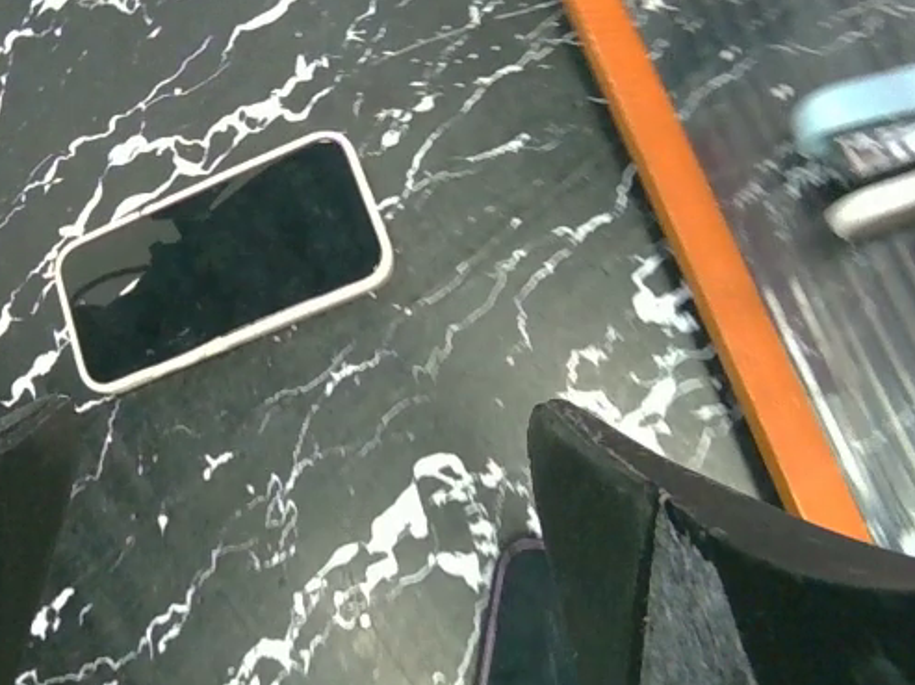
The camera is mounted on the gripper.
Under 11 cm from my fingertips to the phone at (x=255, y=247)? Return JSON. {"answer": false}
